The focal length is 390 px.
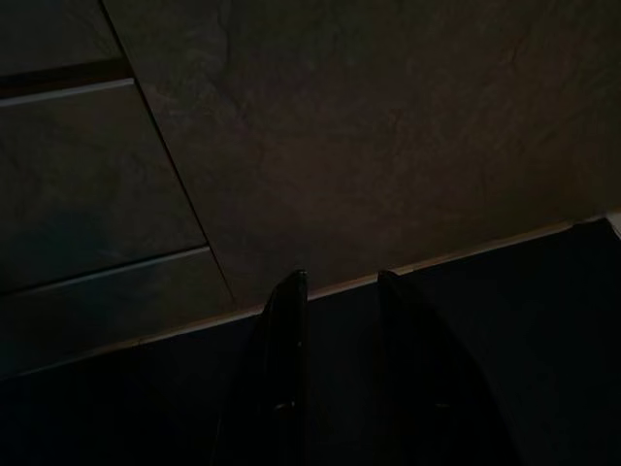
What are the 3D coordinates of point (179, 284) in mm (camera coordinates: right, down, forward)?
(-188, 88, 555)

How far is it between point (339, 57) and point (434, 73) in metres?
0.099

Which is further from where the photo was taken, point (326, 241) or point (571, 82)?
point (326, 241)

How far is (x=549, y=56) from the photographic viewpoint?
378 mm

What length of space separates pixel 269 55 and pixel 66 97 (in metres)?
0.150

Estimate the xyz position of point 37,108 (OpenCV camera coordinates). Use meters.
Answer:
(-0.197, -0.083, 0.278)

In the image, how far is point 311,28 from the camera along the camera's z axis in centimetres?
28.4

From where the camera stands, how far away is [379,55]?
320 millimetres

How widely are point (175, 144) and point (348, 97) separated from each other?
0.522 feet

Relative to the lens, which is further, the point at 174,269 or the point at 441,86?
the point at 174,269

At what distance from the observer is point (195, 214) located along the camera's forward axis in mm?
432

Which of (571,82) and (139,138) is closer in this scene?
(139,138)

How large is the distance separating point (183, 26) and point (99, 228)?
0.242 meters

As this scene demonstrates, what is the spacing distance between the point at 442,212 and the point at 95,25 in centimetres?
50.1

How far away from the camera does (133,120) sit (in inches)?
12.16

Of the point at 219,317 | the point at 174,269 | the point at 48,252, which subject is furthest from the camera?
the point at 219,317

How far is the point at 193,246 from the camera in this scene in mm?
481

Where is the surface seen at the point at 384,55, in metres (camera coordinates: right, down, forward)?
(0.061, -0.139, 0.321)

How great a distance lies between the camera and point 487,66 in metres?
0.365

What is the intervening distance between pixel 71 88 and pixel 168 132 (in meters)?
0.075

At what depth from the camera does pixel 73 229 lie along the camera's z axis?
39.4 cm

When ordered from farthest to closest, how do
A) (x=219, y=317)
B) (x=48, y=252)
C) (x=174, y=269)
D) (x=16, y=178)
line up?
1. (x=219, y=317)
2. (x=174, y=269)
3. (x=48, y=252)
4. (x=16, y=178)

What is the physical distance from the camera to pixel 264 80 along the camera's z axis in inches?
12.18
